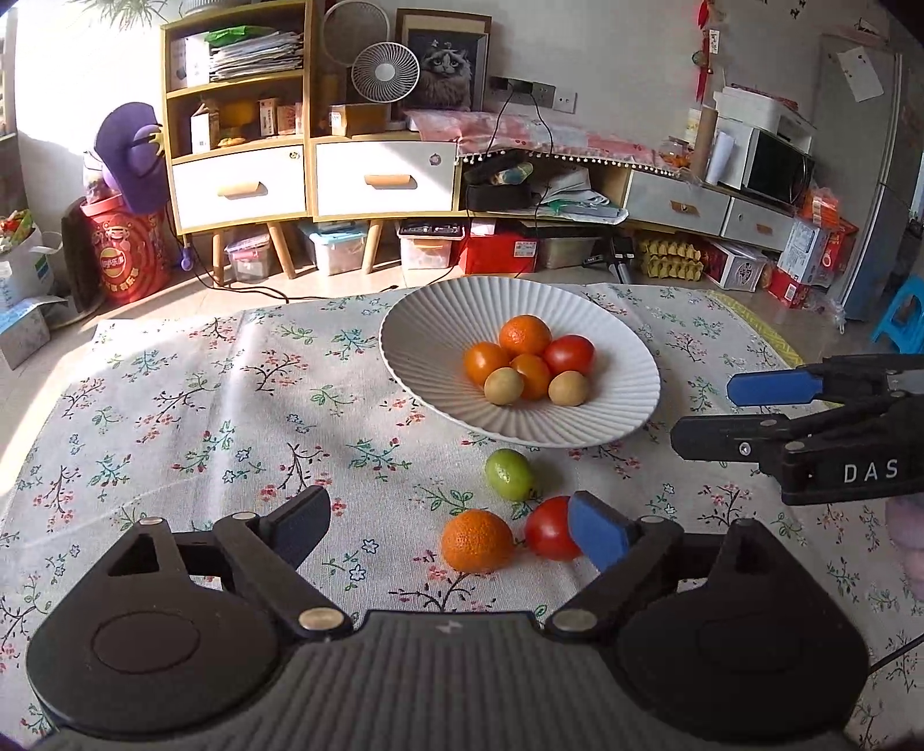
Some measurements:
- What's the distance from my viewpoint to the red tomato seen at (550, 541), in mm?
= 204
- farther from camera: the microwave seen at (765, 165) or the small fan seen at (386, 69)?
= microwave
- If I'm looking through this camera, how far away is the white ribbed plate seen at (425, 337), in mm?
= 318
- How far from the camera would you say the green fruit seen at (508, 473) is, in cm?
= 23.5
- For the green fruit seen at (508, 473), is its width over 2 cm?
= Yes.
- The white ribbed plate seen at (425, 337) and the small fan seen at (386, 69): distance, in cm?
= 97.4
